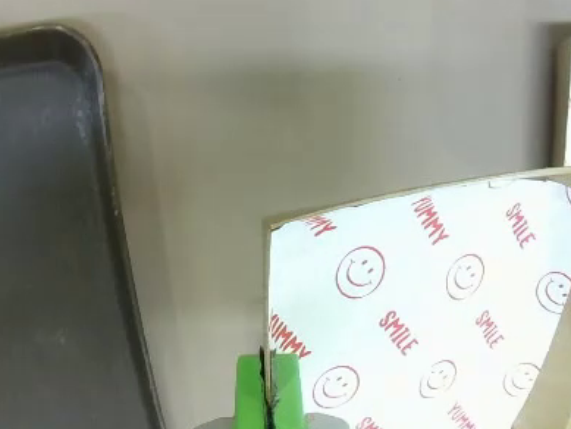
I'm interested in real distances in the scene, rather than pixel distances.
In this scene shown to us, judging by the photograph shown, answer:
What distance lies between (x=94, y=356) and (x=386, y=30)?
0.29 m

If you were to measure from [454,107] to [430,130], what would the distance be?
0.82 inches

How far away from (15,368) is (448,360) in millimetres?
312

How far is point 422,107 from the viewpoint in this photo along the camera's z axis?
316 mm

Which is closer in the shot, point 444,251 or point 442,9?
point 444,251

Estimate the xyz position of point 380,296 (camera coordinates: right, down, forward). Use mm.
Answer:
(29, 25, 161)

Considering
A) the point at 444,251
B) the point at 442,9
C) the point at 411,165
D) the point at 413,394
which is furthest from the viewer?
the point at 411,165

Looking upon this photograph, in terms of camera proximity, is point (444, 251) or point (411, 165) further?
point (411, 165)

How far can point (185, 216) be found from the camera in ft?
1.07

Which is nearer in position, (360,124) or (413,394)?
(413,394)

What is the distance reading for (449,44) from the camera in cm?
30.4

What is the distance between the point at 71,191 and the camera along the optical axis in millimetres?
309

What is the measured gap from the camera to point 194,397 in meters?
0.37

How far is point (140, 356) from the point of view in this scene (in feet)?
1.14

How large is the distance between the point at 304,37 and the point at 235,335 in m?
0.20

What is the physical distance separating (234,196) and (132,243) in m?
0.07

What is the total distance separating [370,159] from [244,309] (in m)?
0.13

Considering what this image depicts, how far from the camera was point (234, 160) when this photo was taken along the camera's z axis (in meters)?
0.32

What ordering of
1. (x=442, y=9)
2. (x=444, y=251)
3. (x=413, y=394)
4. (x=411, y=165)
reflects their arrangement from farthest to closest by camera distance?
(x=411, y=165), (x=442, y=9), (x=413, y=394), (x=444, y=251)

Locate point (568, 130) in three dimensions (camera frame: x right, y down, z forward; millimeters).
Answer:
(183, -55, 308)

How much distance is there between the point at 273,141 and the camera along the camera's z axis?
31.5cm

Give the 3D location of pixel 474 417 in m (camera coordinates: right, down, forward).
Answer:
(0.078, 0.084, 0.199)

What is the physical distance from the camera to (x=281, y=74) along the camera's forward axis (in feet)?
0.99
